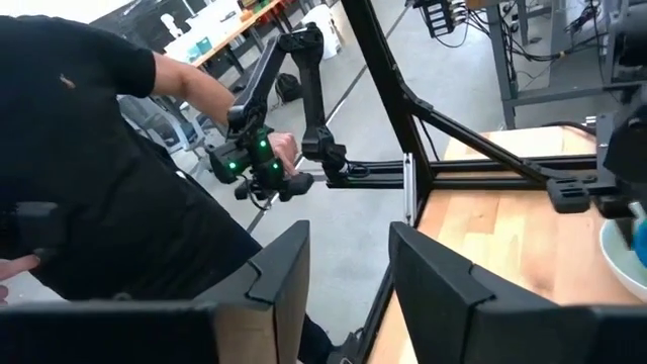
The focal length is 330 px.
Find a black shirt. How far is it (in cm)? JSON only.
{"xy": [77, 157], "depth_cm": 59.6}
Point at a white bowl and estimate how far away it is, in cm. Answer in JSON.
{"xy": [623, 262], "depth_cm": 42.9}
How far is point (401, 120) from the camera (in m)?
0.643
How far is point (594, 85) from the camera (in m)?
1.736
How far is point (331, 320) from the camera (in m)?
1.621
